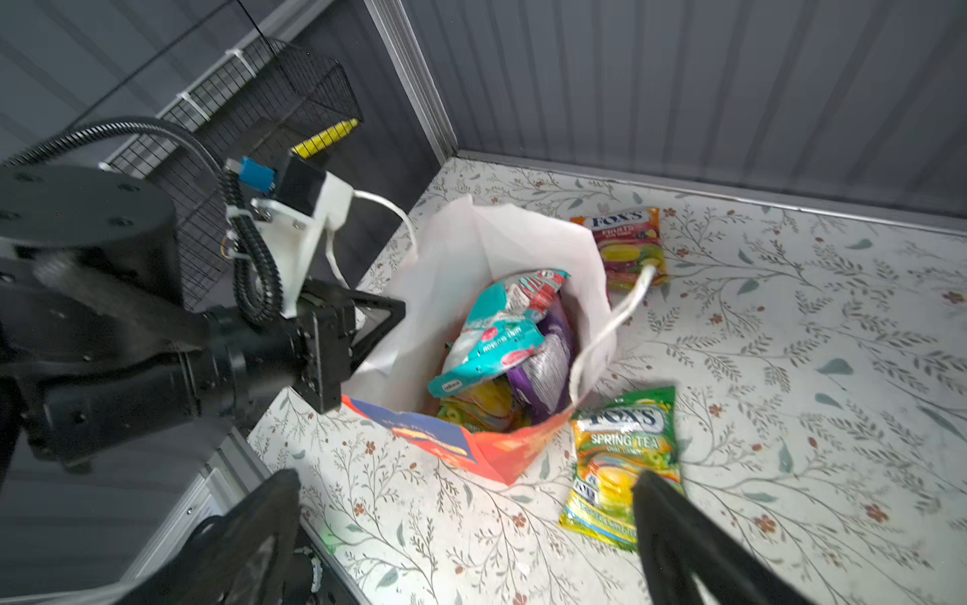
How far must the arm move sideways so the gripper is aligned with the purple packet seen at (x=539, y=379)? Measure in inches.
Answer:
2.4 inches to the right
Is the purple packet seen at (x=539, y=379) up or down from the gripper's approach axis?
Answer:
down
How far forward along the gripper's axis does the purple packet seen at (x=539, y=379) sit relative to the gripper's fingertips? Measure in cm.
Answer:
18.1 centimetres
